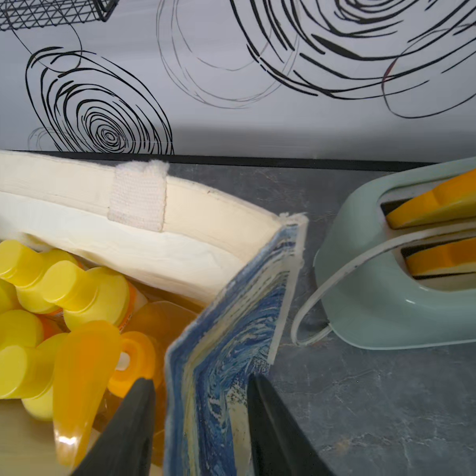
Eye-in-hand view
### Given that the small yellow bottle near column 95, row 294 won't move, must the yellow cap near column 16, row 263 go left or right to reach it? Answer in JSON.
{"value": "right"}

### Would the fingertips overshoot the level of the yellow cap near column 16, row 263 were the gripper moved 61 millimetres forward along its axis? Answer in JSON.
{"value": false}

